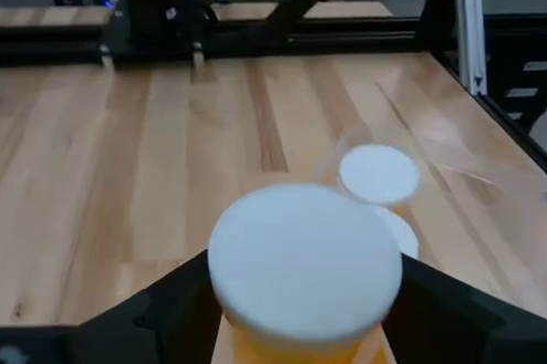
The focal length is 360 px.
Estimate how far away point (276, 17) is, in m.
0.441
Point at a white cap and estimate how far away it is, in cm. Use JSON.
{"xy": [305, 264], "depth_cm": 7.9}
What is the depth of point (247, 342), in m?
0.079
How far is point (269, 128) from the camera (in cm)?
35.9
